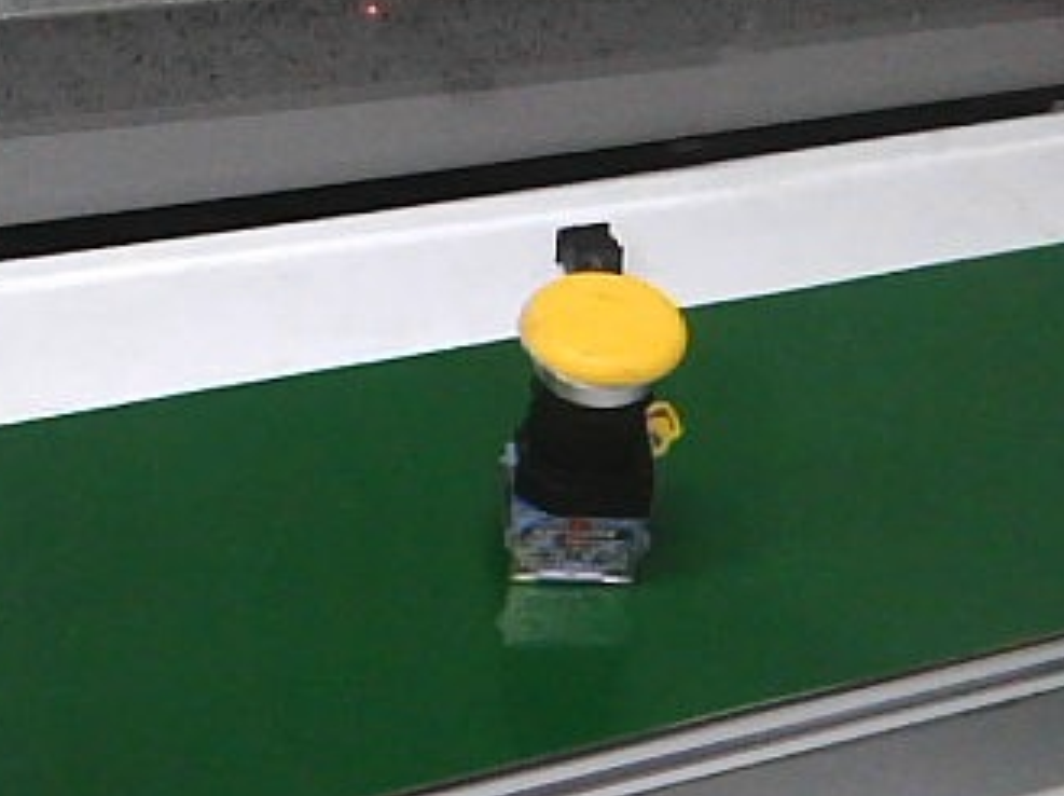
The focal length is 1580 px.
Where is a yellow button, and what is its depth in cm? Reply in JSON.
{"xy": [593, 328], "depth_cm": 35.9}
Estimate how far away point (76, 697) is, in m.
0.367
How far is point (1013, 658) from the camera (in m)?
0.394
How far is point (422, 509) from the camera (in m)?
0.415
